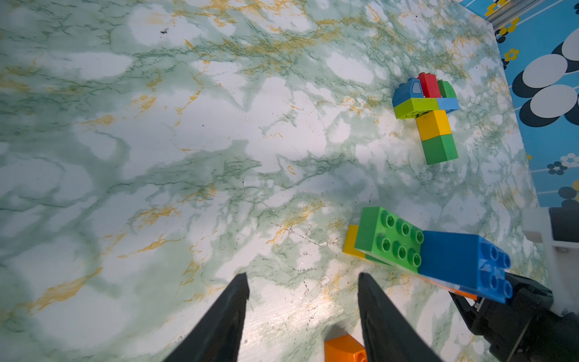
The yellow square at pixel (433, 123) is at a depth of 32.1cm.
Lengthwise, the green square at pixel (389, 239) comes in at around 5.1cm.
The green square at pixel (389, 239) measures 3.3cm across.
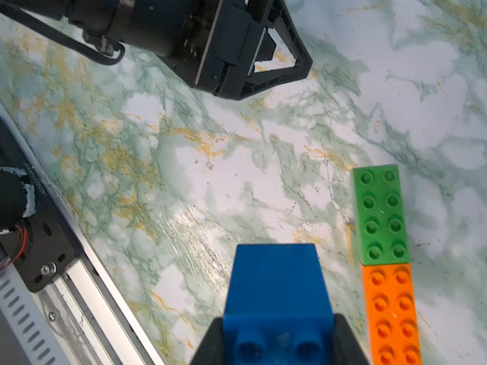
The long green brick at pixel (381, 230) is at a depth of 20.6cm.
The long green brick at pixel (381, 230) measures 3.2cm across.
